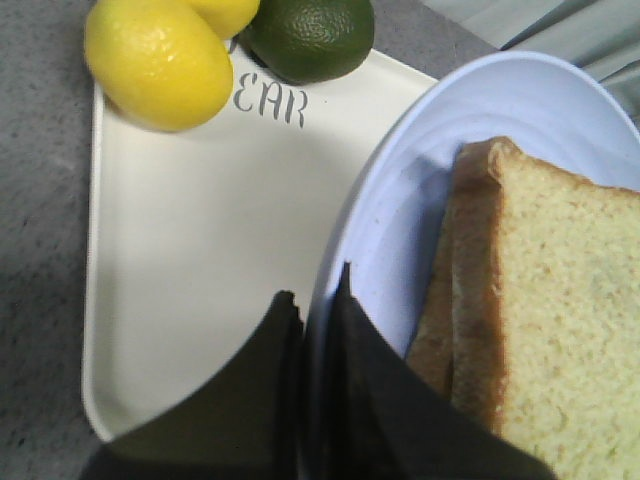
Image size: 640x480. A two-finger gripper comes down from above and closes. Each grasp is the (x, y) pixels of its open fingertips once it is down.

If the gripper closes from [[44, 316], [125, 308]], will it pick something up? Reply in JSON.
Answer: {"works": true}

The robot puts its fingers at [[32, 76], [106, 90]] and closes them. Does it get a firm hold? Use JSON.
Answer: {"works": false, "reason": "off_balance"}

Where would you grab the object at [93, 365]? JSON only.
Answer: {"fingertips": [[51, 249], [120, 250]]}

